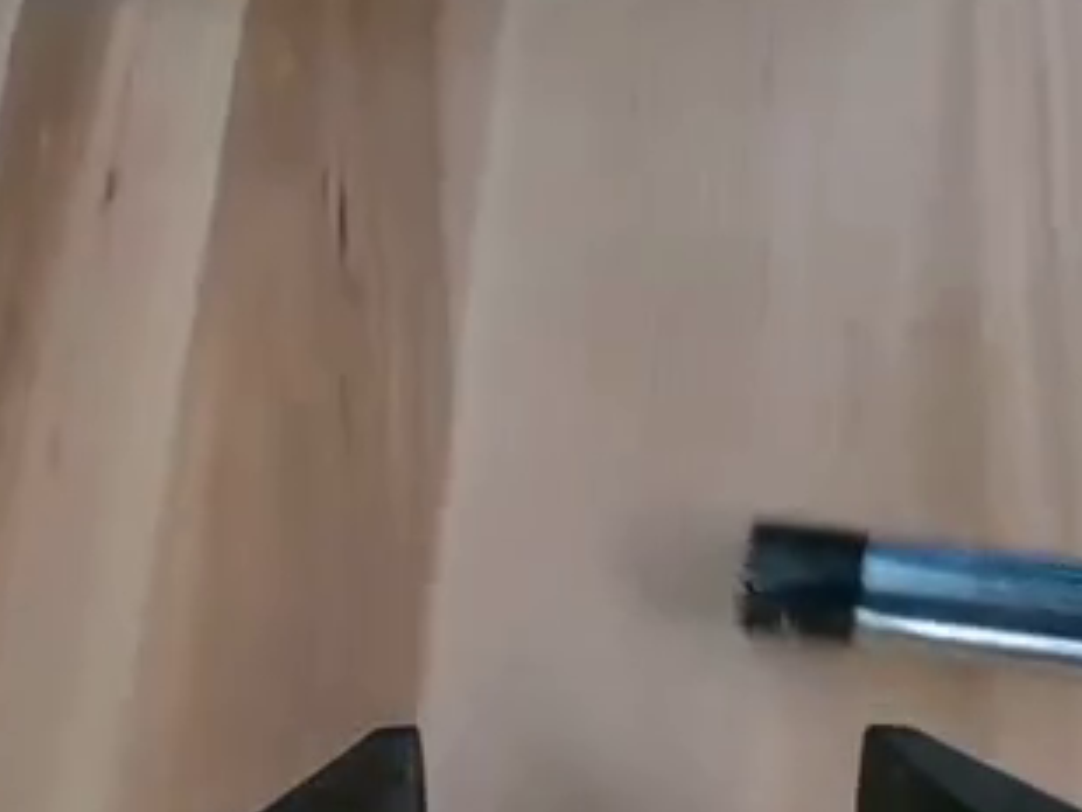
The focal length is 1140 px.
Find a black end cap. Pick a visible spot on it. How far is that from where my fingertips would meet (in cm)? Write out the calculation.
Where the fingertips would meet: at (659, 769), depth ≈ 10.9 cm
Black end cap: at (803, 582), depth ≈ 13.3 cm
Ahead = object depth - fingertip depth = 13.3 - 10.9 = 2.4 cm
Right of the fingertips ≈ 1.9 cm
Down from the fingertips ≈ -1.8 cm
Distance = √(ahead² + right² + down²) = √(2.4² + 1.9² + (-1.8)²) = 3.6 cm
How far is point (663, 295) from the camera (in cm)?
15.5
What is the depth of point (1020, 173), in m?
0.148
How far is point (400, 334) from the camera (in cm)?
16.3
